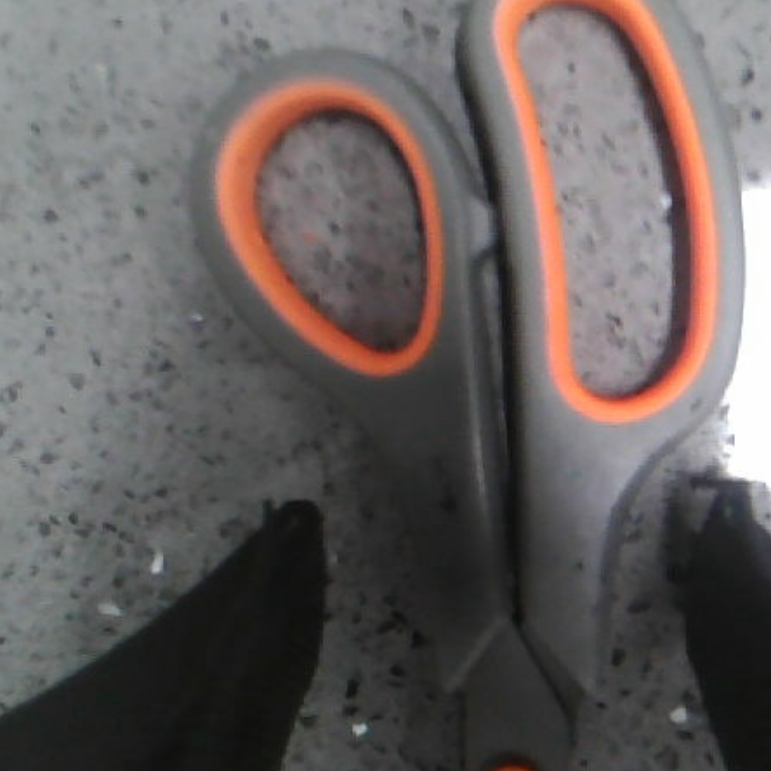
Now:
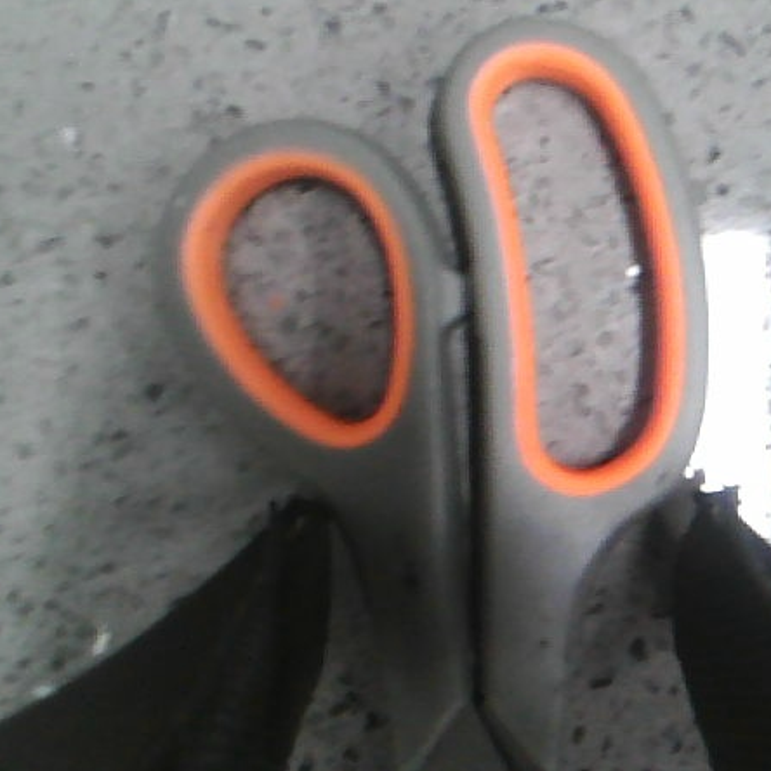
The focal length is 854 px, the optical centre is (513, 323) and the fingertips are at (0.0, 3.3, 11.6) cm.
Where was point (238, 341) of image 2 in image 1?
[275, 274]
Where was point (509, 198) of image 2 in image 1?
[537, 125]
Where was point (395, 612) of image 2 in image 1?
[434, 534]
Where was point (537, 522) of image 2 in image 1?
[572, 448]
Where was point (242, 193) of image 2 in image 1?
[271, 126]
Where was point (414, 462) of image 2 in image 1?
[449, 390]
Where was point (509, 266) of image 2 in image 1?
[538, 193]
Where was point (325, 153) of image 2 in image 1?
[352, 83]
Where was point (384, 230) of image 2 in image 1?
[412, 159]
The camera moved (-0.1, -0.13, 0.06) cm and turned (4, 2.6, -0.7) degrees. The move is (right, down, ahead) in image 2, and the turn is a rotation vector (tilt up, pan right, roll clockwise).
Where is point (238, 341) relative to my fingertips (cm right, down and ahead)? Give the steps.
In image 1: (275, 274)
Lens distortion: small, but the shift is too small to rely on once the turn is undone
Estimated depth ≈ 12.2 cm
Right of the camera = (x - centre x) × depth / focal length = (238 - 513) × 12.2 / 854 = -3.9 cm
Down from the camera = (y - centre y) × depth / focal length = (341 - 323) × 12.2 / 854 = 0.3 cm
From the fingertips = (right, down, depth) - fingertips = (-3.9, 0.3, 12.2) - (0.0, 3.3, 11.6) = (-3.9, -3.0, 0.6) cm
If I closed now, would that point be between the fingertips? no
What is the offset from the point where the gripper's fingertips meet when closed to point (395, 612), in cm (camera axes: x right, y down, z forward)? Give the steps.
In image 1: (434, 534)
Lens distortion: small, but the shift is too small to rely on once the turn is undone
Estimated depth ≈ 11.7 cm
Right of the camera = (x - centre x) × depth / focal length = (395 - 513) × 11.7 / 854 = -1.6 cm
Down from the camera = (y - centre y) × depth / focal length = (612 - 323) × 11.7 / 854 = 4.0 cm
From the fingertips = (right, down, depth) - fingertips = (-1.6, 4.0, 11.7) - (0.0, 3.3, 11.6) = (-1.6, 0.7, 0.1) cm
If I closed now, would that point be between the fingertips? yes
